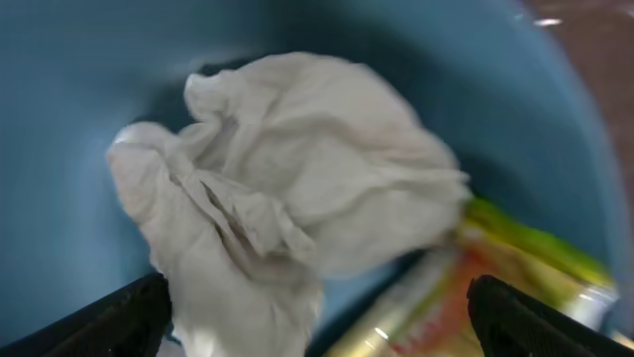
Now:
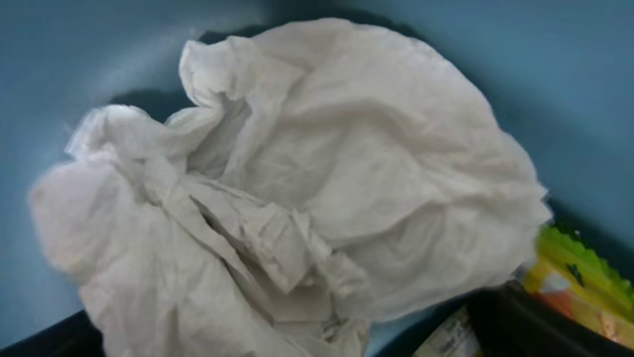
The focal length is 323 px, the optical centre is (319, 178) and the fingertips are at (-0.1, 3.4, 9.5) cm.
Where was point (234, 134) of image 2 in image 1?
[228, 141]
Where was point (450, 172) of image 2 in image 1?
[387, 164]
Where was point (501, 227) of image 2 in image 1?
[427, 203]
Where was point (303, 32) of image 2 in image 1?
[277, 64]
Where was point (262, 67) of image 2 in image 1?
[245, 92]
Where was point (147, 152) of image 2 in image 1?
[170, 152]
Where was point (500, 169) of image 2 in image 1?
[424, 160]
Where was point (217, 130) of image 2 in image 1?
[216, 139]
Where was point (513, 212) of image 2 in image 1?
[435, 192]
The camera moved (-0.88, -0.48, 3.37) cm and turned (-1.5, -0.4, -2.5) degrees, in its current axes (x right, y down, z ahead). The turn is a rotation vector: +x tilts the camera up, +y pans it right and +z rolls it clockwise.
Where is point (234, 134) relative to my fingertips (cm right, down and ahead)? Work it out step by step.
Same point in image 1: (228, 141)
Lens distortion: small
Without the rotation = (228, 141) rotated by (1.5, 0.4, 2.5) degrees = (232, 129)
Disparity in y = 129 - 134 = -5 px, too small to triangulate
Depth by eye: about 8.6 cm
Right of the camera = (x - centre x) * depth / focal length = (234 - 319) * 8.6 / 323 = -2.3 cm
Down from the camera = (y - centre y) * depth / focal length = (134 - 178) * 8.6 / 323 = -1.2 cm
From the fingertips = (right, down, depth) - fingertips = (-2.3, -1.2, 8.6) - (-0.1, 3.4, 9.5) = (-2.2, -4.6, -0.9) cm
Between the fingers? no
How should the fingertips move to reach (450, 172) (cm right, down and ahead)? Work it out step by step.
Same point in image 1: (387, 164)
Lens distortion: small
Without the rotation = (387, 164) rotated by (1.5, 0.4, 2.5) degrees = (390, 159)
Disparity in x = 390 - 450 = -60 px
Pixels from centre = 390 - 319 = 71 px
Depth = (focal length * move right - pixels from centre * move ahead) / disparity = (323 * (-0.88) - 71 * 3.37) / (-60) = (-284.24 - 239.27) / (-60) = -523.51 / (-60) = 8.7 cm
Right of the camera = (x - centre x) * depth / focal length = (450 - 319) * 8.7 / 323 = 3.5 cm
Down from the camera = (y - centre y) * depth / focal length = (172 - 178) * 8.7 / 323 = -0.2 cm
From the fingertips = (right, down, depth) - fingertips = (3.5, -0.2, 8.7) - (-0.1, 3.4, 9.5) = (3.6, -3.6, -0.8) cm
Between the fingers? no
